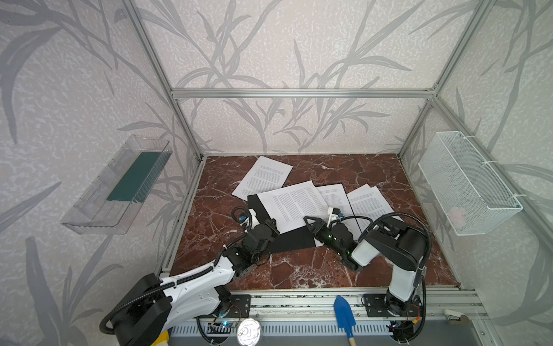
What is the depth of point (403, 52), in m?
0.859
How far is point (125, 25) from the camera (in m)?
0.723
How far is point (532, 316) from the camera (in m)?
0.606
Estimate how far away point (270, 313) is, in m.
0.746
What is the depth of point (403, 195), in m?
1.077
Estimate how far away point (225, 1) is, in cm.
72.6
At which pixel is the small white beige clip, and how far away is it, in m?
(450, 315), 0.722 m
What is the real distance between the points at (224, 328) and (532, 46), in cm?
128.8
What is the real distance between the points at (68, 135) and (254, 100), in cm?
66.6
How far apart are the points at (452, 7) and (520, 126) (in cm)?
47.1
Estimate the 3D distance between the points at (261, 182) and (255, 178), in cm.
4.8
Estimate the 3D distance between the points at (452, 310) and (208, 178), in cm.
116.2
